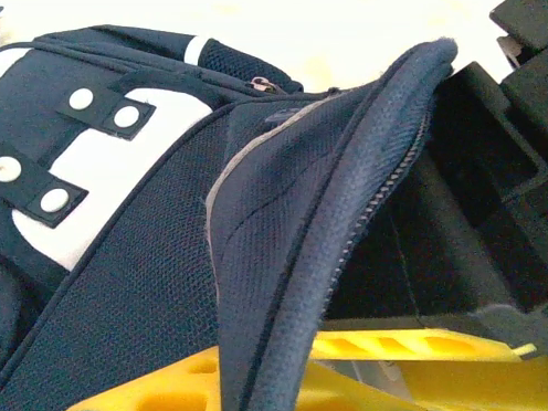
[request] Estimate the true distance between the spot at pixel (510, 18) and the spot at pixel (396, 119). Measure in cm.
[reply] ~4.3 centimeters
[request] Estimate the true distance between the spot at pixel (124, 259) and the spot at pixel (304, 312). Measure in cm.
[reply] ~14.5 centimeters
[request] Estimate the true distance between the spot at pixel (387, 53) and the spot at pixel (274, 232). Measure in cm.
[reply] ~37.7 centimeters
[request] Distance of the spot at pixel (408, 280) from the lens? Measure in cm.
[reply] ~8.2 centimeters
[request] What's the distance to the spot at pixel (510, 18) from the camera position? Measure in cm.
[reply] ~9.2 centimeters
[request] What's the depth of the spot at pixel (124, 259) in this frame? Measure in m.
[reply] ~0.186 meters
